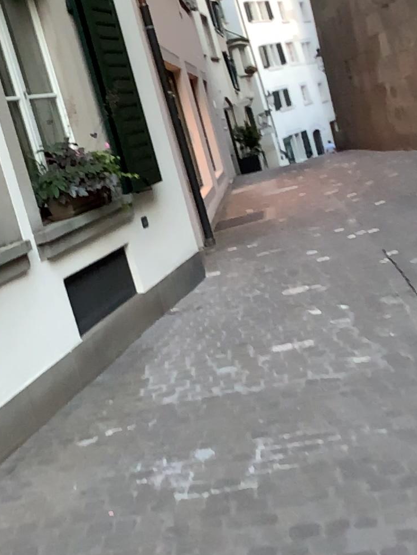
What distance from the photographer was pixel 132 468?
3.57 m

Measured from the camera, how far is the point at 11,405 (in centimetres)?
409

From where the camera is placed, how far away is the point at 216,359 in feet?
16.2

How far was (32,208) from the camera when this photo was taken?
470cm

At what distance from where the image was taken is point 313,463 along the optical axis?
10.7 ft

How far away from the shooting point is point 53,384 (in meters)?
4.54

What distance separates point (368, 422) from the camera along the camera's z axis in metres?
3.57

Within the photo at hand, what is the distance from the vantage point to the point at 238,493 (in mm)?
3140
